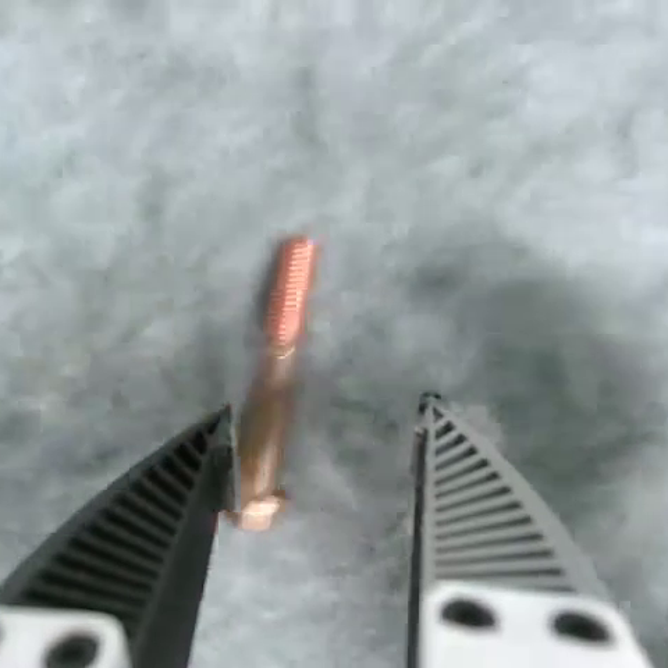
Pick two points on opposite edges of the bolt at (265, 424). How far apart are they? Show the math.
Real size ~ 8.1 cm
Opposite edges: (252, 531), (289, 238)
Apparent size = sqrt((289 - 252)**2 + (531 - 238)**2) = 295 px
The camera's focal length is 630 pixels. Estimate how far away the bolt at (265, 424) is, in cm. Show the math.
Depth = focal length * real size / apparent size = 630 * 8.1 / 295 = 17.3 cm
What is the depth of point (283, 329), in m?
0.169
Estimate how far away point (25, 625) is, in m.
0.074
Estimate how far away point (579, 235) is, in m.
0.170
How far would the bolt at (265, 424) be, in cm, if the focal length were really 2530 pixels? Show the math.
Depth = focal length * real size / apparent size = 2530 * 8.1 / 295 = 69.5 cm
